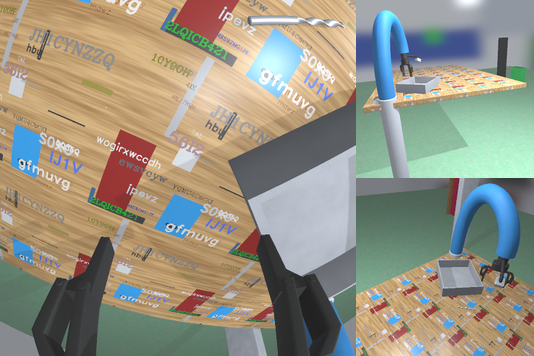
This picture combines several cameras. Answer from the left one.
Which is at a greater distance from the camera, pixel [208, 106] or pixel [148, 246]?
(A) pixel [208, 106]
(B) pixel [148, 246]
B
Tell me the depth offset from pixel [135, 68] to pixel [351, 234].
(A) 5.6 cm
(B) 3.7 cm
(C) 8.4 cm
C
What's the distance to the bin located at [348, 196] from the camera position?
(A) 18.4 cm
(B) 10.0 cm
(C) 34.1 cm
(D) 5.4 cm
A
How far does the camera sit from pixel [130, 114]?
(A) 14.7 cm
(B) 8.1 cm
A
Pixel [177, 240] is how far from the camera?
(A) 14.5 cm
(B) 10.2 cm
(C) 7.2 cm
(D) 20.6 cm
D
